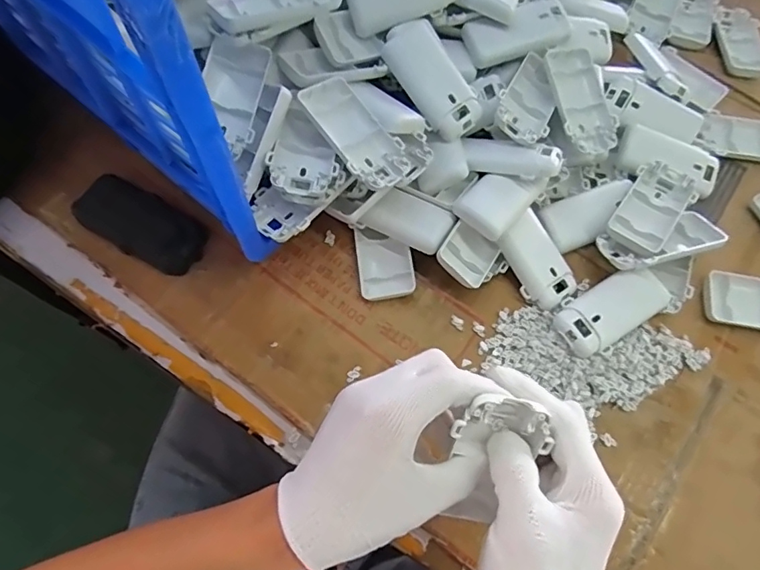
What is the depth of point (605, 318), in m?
0.40
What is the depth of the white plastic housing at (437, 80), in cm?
42.1
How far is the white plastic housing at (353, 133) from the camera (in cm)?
38.0
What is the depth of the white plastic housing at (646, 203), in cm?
43.5
